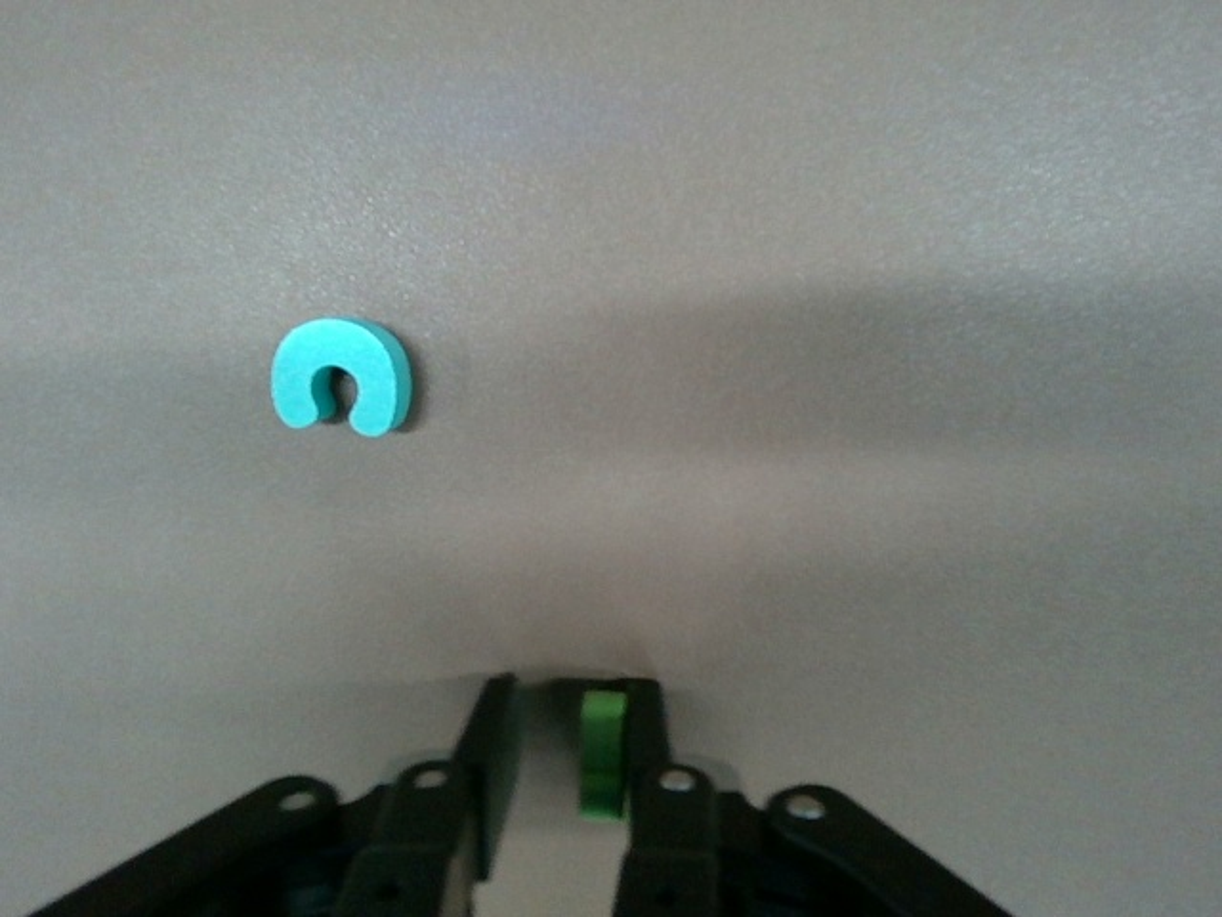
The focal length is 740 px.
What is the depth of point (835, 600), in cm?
14.9
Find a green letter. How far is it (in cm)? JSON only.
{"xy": [604, 749], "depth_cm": 14.0}
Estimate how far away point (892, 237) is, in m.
0.134
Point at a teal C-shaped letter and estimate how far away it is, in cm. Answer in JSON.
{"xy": [340, 377], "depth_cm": 14.4}
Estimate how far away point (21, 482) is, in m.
0.155
